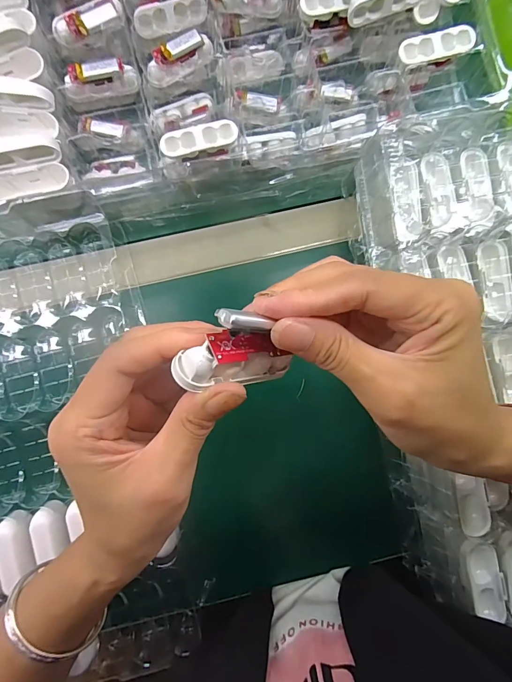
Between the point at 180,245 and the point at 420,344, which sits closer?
the point at 420,344

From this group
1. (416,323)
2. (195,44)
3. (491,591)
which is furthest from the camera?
(195,44)

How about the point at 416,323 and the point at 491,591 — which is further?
the point at 491,591

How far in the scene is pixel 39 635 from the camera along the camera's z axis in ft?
0.670

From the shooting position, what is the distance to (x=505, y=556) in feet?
0.891

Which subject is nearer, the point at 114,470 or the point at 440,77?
the point at 114,470

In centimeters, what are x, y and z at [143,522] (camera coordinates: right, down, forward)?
(-5.0, 8.2, 16.1)

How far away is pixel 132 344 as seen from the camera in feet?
0.502

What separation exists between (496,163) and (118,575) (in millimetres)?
391

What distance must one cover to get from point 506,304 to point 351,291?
220 mm

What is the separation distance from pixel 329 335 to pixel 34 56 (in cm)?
34.1

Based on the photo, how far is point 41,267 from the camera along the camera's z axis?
0.332 m

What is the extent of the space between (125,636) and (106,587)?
7.67 inches

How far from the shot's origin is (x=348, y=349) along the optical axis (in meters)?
0.151

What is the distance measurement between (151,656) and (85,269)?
13.29 inches

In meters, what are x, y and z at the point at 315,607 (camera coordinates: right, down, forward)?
(0.044, 0.199, 0.268)

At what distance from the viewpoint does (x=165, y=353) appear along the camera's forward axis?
6.19 inches

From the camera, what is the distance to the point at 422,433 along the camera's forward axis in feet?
0.495

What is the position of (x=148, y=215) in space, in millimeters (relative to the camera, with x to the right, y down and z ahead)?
(-105, -122, 349)

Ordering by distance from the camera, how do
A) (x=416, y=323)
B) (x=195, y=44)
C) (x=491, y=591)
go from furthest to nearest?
(x=195, y=44) > (x=491, y=591) > (x=416, y=323)

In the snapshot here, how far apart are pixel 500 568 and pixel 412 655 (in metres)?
0.135

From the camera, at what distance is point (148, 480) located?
6.18 inches

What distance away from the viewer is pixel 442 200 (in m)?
0.293
